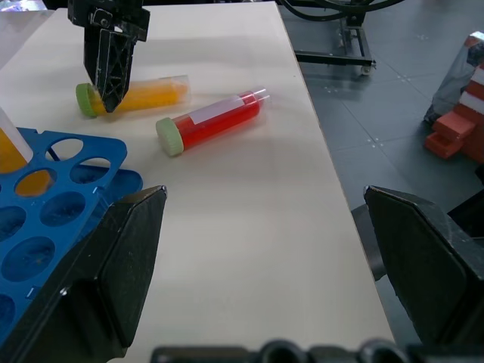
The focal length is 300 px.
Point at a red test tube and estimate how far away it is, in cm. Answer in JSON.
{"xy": [180, 132], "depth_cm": 26.3}
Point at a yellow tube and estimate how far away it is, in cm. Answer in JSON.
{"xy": [169, 91], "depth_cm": 31.9}
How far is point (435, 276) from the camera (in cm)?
6.6
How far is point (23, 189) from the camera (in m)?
0.209
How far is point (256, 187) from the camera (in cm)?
25.1
